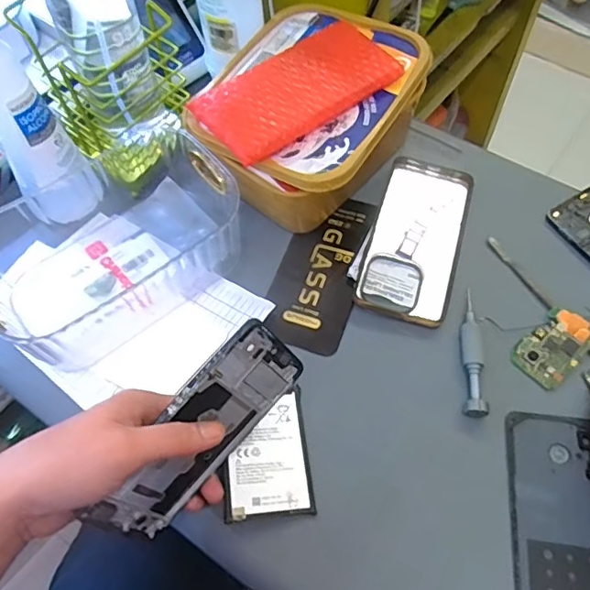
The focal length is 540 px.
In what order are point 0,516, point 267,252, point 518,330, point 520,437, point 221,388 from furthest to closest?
point 267,252 → point 518,330 → point 520,437 → point 221,388 → point 0,516

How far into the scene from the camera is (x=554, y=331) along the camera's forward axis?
17.28 inches

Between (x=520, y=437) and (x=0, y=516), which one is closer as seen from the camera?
(x=0, y=516)

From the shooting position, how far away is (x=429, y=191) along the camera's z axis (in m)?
0.516

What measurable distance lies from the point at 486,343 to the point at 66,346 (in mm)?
343

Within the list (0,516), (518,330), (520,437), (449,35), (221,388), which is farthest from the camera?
(449,35)

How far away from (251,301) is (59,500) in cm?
22.0

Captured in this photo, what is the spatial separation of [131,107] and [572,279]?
0.420 m

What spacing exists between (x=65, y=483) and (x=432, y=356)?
0.284m

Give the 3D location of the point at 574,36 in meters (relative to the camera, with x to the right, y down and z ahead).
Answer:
(0.931, -0.861, 1.785)

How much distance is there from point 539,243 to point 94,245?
40.4cm

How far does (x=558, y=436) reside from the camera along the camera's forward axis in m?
0.400

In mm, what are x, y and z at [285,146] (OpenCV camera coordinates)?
(-8, -124, 446)

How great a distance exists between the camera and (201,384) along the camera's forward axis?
13.12 inches

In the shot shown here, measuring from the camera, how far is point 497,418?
0.411 metres

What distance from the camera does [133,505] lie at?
0.347 m

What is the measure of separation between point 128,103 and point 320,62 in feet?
0.574

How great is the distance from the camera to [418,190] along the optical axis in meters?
0.515

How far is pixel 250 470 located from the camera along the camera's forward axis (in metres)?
0.383

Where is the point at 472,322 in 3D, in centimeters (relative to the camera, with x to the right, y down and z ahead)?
(14.6, 2.2, 44.3)

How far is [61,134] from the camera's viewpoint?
18.12 inches

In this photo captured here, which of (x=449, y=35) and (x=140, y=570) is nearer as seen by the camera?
(x=140, y=570)

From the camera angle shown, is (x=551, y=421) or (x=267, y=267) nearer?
(x=551, y=421)
